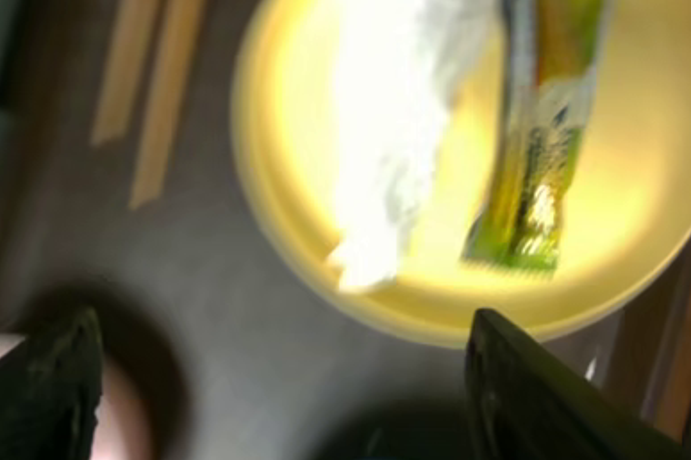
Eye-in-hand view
The yellow plate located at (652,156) is on the left or the right of the end effector?
Answer:
Relative to the gripper, the yellow plate is on the right.
remaining fingertip advance to the yellow plate?
Answer:
Only counting the approach direction, the yellow plate is forward of the fingertip plane by 5.0 inches.
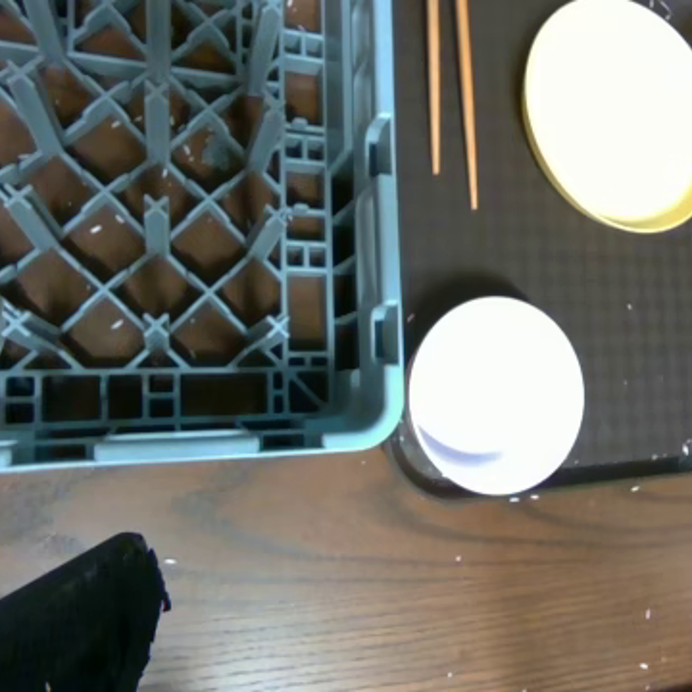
The black tray located at (616,281) is on the left or the right of the end effector?
Answer:
Relative to the gripper, the black tray located at (616,281) is on the right.
remaining fingertip advance to the black tray located at (616,281)?
Answer:
Only counting the approach direction, the black tray located at (616,281) is forward of the fingertip plane by 14.9 inches.
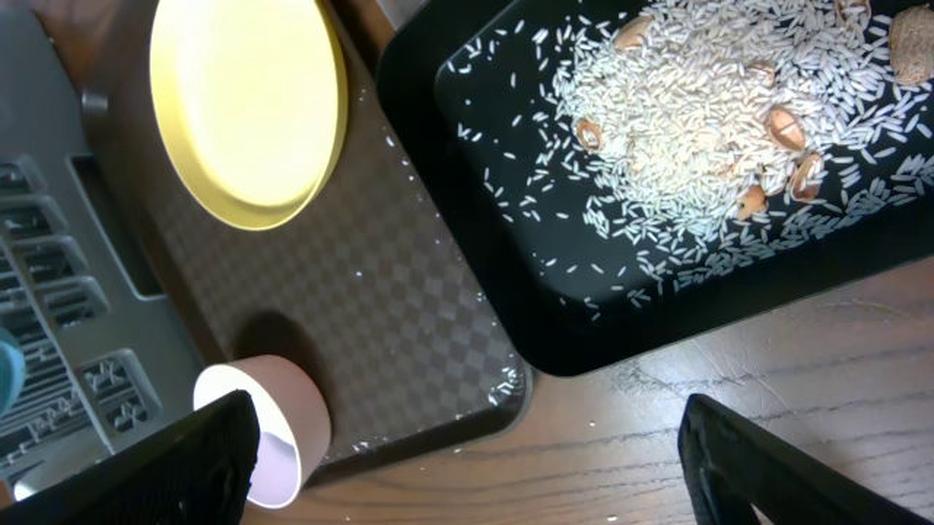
The black tray located at (569,344) is on the left or the right of the end effector?
Answer:
Relative to the gripper, the black tray located at (569,344) is on the right.
remaining fingertip advance to the black tray located at (569,344)?
Answer:
Only counting the approach direction, the black tray located at (569,344) is forward of the fingertip plane by 5.4 inches.
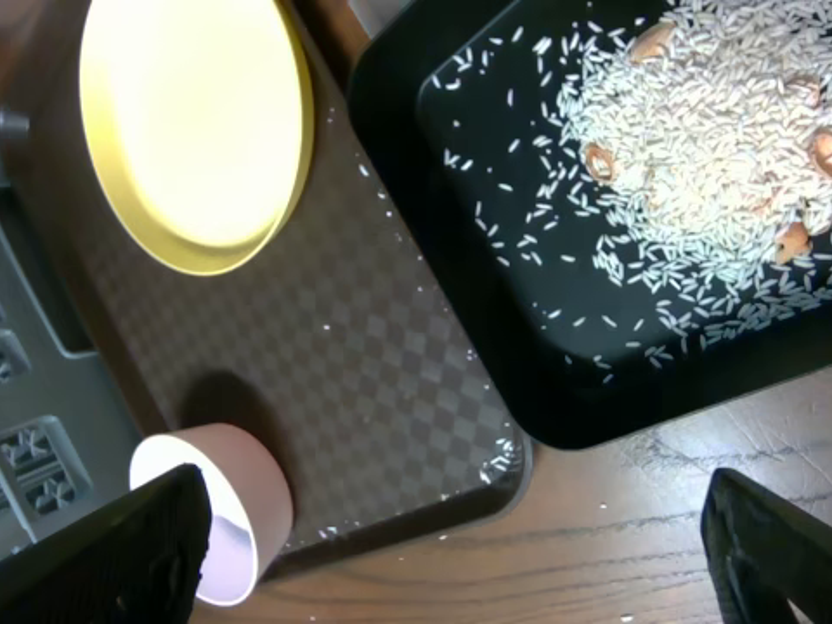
The yellow plate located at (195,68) is on the left or the right of the end effector?
Answer:
Relative to the gripper, the yellow plate is on the left.
remaining fingertip advance to the yellow plate?
Answer:
Only counting the approach direction, the yellow plate is forward of the fingertip plane by 11.0 inches.
